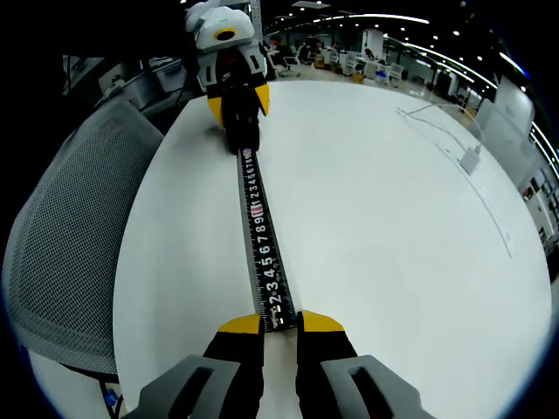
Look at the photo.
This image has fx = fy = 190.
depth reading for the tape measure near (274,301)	11.9 cm.
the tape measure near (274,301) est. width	2.4 cm.
